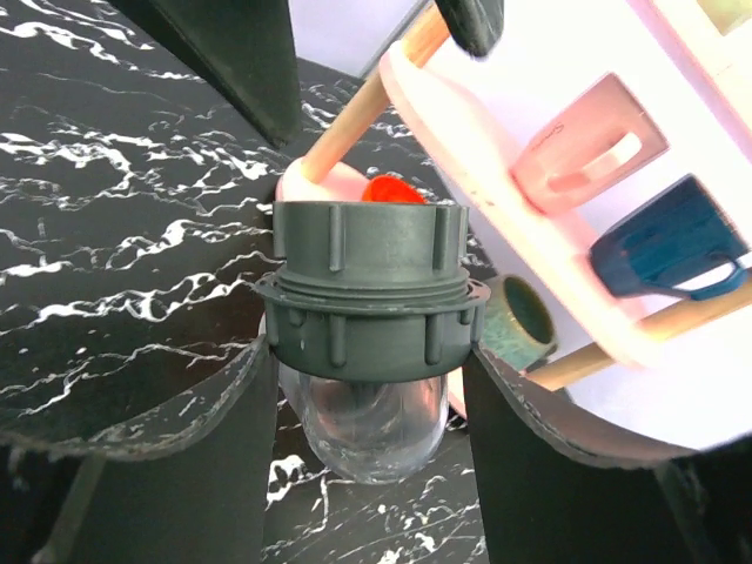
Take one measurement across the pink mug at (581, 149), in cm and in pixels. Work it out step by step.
Real size ≈ 7.5 cm
Endpoints: (556, 117), (611, 186)
Apparent size = √((611 - 556)² + (186 - 117)²) = 88 px
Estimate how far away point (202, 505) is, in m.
0.072
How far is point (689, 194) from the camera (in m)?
0.380
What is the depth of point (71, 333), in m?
0.296
